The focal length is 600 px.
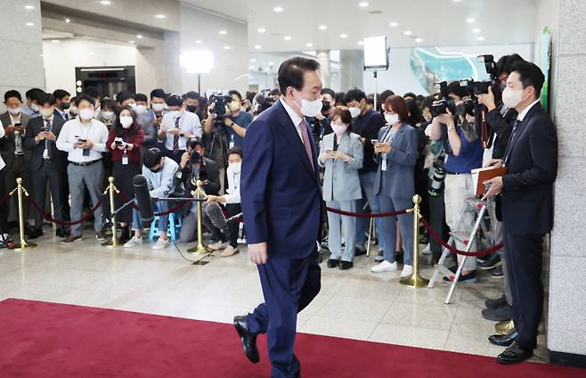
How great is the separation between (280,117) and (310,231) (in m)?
0.64

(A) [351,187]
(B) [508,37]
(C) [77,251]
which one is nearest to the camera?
(A) [351,187]

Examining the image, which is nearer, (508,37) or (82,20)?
(82,20)

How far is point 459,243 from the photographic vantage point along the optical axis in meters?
5.38

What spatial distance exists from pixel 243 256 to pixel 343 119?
78.3 inches

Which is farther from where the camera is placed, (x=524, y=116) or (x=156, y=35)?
(x=156, y=35)

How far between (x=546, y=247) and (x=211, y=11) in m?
10.4

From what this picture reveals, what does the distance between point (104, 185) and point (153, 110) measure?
4.31 feet

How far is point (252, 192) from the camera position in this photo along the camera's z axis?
123 inches

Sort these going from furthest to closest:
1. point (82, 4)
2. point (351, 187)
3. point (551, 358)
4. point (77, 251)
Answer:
point (82, 4) → point (77, 251) → point (351, 187) → point (551, 358)

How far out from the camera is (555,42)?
12.8 ft

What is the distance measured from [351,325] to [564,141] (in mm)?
1975

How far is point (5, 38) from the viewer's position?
8383 millimetres

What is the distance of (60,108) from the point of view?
8.45 metres

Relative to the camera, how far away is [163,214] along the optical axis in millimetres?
6902

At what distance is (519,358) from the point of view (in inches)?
146

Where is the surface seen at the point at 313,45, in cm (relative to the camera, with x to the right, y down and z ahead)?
(72, -518, 2153)

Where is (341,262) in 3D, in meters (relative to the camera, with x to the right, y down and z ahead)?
(0.50, 0.75, 6.11)

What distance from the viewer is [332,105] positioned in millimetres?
7902

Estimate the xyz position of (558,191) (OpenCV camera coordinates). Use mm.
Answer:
(1600, 13, 3600)

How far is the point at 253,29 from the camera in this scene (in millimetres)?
17656

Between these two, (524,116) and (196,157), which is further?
(196,157)

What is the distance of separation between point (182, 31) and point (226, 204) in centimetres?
743
